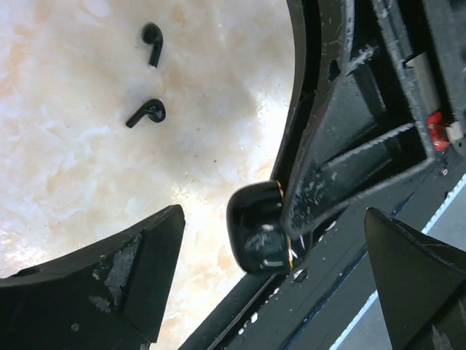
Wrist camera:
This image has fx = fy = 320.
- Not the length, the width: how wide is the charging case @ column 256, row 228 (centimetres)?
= 2.7
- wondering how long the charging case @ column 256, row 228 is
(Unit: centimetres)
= 4.5
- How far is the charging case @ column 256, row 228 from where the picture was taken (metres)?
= 0.158
